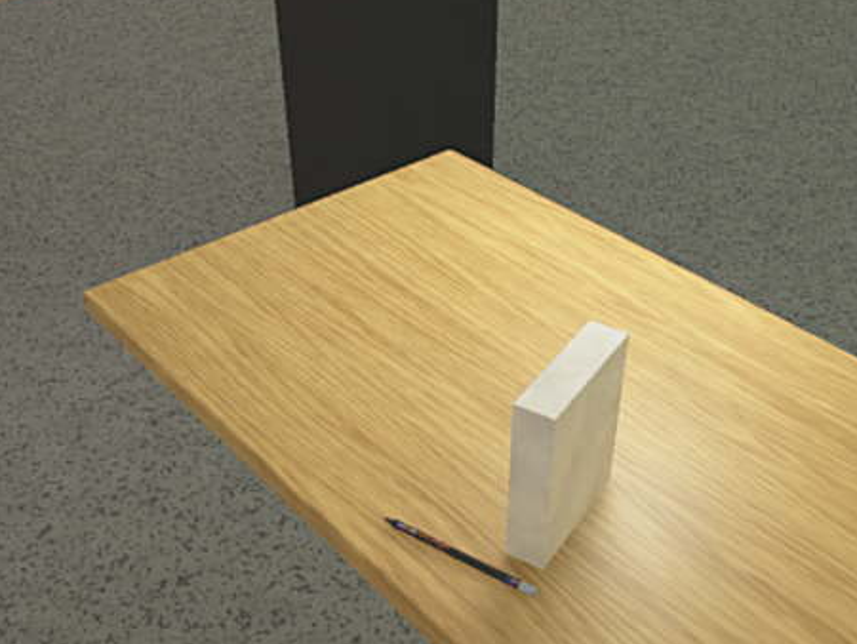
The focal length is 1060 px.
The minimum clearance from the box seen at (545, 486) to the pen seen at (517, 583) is 22 millimeters.
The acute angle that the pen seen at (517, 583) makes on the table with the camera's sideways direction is 34 degrees.
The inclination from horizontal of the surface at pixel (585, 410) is 90 degrees.
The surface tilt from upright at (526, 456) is 0 degrees.
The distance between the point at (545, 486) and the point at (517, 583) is 90 millimeters.
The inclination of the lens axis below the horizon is 35 degrees.
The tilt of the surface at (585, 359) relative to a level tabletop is 0 degrees.
